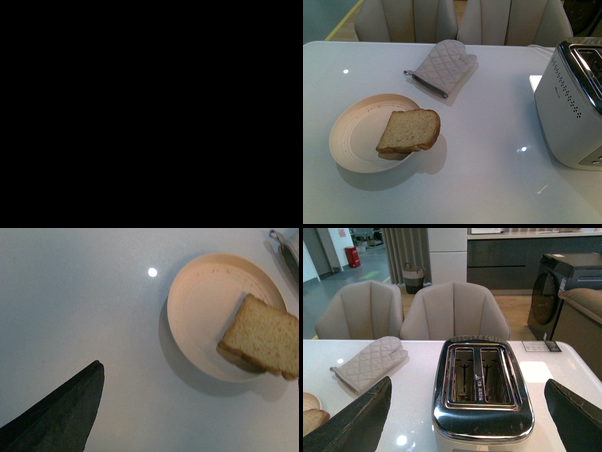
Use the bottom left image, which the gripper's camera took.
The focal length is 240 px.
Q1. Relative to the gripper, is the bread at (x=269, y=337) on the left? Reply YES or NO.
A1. NO

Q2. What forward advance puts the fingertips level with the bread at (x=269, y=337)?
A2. That'd be 22.9 centimeters.

